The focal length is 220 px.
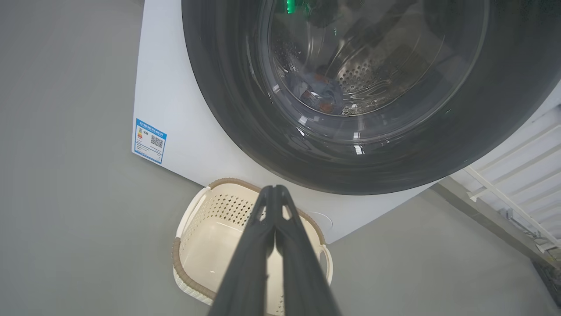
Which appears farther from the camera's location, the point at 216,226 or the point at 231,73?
the point at 216,226

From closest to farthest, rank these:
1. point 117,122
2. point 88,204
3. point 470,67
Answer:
1. point 470,67
2. point 88,204
3. point 117,122

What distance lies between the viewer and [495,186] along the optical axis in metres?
1.03

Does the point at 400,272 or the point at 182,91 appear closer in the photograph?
the point at 182,91

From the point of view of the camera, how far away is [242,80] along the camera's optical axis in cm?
33.2

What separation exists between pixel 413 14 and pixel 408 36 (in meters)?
0.03

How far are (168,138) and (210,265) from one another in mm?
279

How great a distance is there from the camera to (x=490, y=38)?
0.808 feet

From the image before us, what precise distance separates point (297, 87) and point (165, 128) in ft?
0.94

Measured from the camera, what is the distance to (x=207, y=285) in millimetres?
401

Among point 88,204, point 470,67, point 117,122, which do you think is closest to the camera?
point 470,67

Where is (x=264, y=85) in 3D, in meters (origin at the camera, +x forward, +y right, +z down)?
(0.359, -0.023, -0.110)

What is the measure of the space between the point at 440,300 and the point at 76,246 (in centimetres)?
105.5

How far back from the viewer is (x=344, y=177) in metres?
0.38

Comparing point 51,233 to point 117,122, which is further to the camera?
point 117,122

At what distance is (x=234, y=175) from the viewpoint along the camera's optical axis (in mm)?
496

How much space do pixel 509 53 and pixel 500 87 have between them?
4.2 cm

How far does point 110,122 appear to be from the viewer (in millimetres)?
506

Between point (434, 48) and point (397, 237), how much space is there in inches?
30.06

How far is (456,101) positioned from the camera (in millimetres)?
297

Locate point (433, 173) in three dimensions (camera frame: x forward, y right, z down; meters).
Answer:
(0.350, 0.257, 0.036)

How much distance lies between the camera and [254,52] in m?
0.33

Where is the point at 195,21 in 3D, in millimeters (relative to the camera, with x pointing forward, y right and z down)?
(284, -111, -174)
